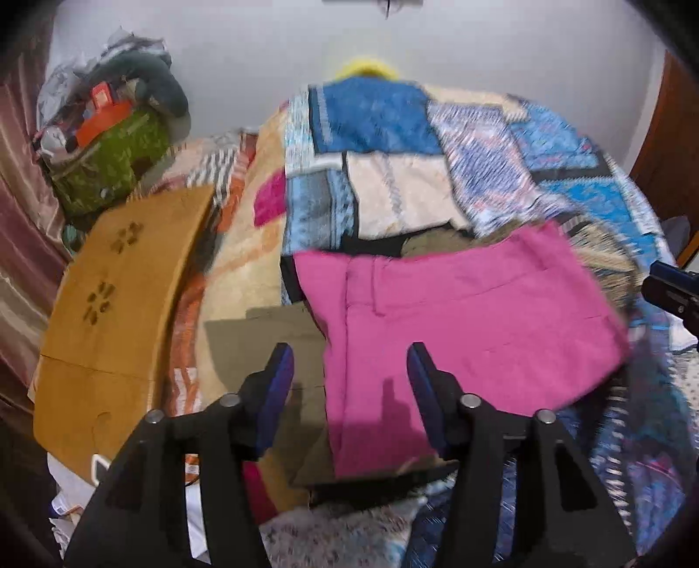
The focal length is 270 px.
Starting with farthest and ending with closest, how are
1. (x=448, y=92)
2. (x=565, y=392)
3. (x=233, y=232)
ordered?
(x=448, y=92)
(x=233, y=232)
(x=565, y=392)

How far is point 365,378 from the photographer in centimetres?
16.6

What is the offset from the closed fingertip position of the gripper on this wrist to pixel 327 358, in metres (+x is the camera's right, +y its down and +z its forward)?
(-0.016, 0.018, 0.049)

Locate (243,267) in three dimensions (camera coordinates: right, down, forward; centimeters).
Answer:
(-11.9, -1.7, 28.2)

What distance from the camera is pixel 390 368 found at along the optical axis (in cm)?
16.8

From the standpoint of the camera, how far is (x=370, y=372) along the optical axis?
167 mm

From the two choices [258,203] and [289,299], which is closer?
[289,299]

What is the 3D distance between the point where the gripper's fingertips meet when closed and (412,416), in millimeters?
65

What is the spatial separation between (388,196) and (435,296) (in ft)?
0.63

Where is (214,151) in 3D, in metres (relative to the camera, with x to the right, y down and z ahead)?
(-0.344, -0.328, 0.556)

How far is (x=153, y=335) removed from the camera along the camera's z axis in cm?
25.1

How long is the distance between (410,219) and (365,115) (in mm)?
197

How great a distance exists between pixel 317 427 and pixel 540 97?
169.8cm

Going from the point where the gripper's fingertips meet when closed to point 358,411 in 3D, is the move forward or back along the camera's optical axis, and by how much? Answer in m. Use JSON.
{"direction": "forward", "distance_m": 0.025}

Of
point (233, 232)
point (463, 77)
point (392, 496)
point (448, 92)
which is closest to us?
point (392, 496)

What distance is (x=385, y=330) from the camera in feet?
0.61

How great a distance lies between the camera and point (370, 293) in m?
0.20

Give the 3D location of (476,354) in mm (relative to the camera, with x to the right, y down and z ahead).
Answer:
(85, 49, 165)

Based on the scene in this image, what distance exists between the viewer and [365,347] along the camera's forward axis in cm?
17.7

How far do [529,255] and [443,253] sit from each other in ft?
0.28

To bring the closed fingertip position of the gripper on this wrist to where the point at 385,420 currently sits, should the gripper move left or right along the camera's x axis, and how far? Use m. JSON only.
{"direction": "right", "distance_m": 0.022}

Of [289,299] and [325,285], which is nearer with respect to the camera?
[325,285]

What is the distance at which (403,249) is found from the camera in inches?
11.12

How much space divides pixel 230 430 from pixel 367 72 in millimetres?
1281

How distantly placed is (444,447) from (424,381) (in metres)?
0.03

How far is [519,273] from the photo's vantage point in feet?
0.65

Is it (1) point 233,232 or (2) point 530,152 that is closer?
(1) point 233,232
